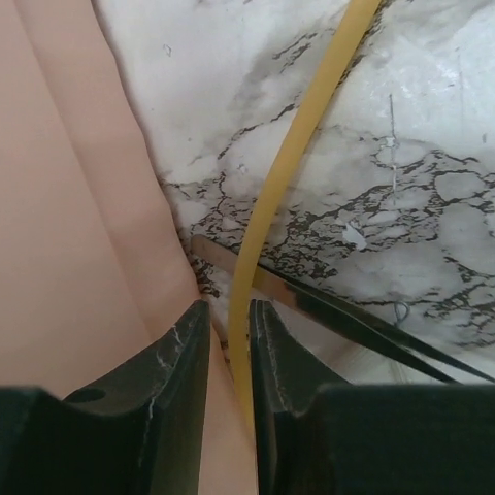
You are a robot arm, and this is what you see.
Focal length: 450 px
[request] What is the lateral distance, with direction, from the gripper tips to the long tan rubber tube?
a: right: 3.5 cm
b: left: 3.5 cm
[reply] a
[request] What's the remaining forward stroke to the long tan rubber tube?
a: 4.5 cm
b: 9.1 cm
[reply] a
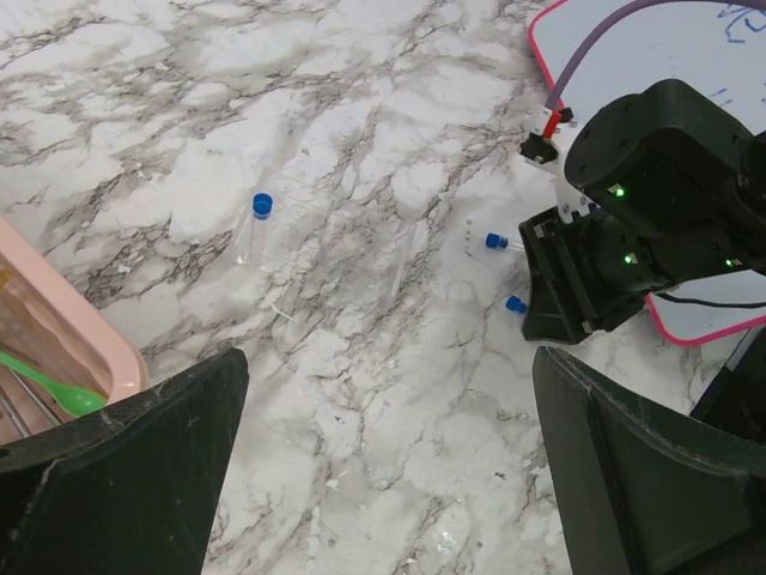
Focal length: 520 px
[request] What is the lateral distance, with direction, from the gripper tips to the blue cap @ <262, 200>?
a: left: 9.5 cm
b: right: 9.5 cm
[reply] a
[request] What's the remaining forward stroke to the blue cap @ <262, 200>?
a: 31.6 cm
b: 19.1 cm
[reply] b
